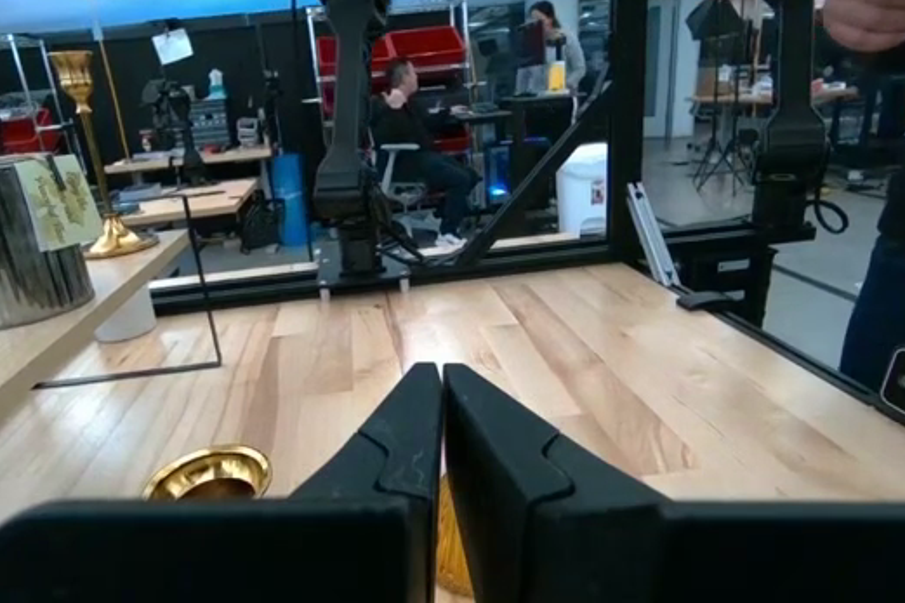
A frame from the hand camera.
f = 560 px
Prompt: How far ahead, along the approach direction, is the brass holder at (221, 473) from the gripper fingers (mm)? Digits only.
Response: 235

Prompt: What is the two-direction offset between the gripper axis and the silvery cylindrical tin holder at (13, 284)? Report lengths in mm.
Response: 221 to the left, 44 down

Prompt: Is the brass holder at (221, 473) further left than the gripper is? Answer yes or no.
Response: Yes.

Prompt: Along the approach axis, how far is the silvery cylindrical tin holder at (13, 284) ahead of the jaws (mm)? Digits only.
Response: 196

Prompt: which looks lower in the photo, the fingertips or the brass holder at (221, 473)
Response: The brass holder at (221, 473).

